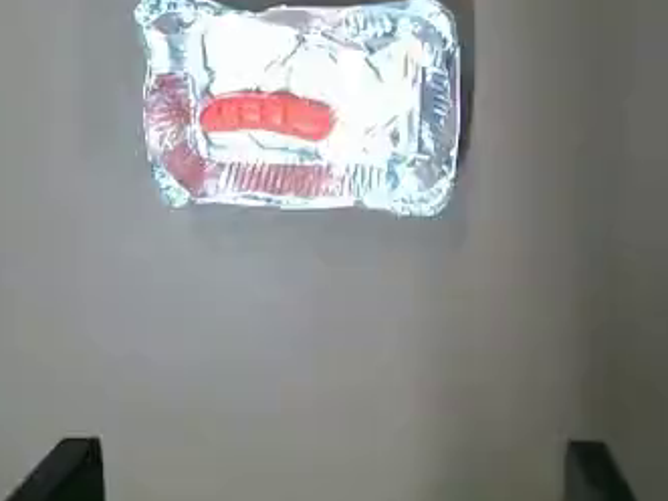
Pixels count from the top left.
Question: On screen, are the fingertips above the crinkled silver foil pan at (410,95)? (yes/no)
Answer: No

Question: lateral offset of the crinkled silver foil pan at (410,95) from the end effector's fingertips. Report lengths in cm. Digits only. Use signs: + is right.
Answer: 2.3

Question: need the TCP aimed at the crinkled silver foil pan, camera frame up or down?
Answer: up

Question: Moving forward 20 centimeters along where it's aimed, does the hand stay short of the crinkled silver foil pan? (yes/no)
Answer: Yes

